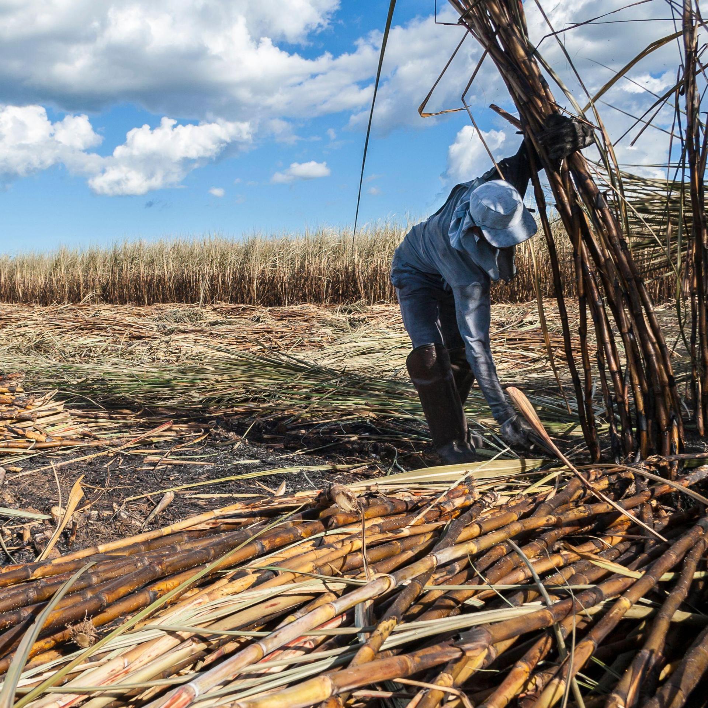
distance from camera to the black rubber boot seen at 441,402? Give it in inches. Its depth is about 125.2 inches.
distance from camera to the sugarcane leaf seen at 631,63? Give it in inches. Its depth is about 94.6 inches.
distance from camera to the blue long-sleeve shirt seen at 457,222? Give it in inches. Its depth is about 113.9 inches.
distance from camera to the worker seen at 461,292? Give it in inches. Its depth is about 117.2 inches.
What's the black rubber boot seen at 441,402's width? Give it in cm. Somewhere near 13.8 centimetres.
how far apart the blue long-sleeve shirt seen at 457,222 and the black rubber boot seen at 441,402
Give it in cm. About 68.0 centimetres.
